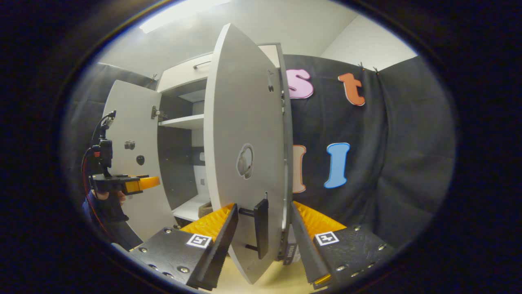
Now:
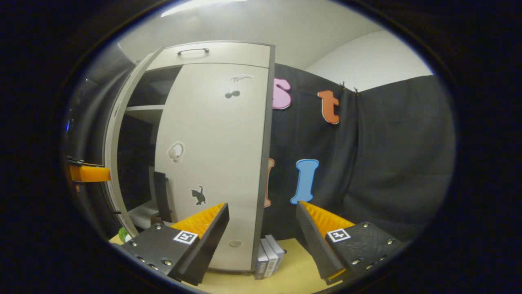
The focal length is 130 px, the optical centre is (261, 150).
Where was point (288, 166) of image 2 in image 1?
[319, 151]
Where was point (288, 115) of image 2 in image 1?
[313, 102]
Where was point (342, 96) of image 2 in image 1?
[363, 76]
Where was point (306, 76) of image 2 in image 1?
[322, 62]
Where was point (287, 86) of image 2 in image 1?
[306, 75]
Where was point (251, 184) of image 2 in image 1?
[281, 172]
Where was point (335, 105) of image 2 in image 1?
[358, 87]
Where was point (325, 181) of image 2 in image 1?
[358, 165]
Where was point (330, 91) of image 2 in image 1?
[350, 74]
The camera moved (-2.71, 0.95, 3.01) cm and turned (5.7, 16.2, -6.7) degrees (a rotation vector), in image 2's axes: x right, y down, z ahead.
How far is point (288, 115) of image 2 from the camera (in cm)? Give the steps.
Match in image 1: (313, 102)
Lens distortion: too large to triangulate
Estimated depth: about 66.0 cm
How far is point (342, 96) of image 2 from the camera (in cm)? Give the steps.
Match in image 1: (363, 76)
Lens distortion: too large to triangulate
Estimated depth: about 74.5 cm
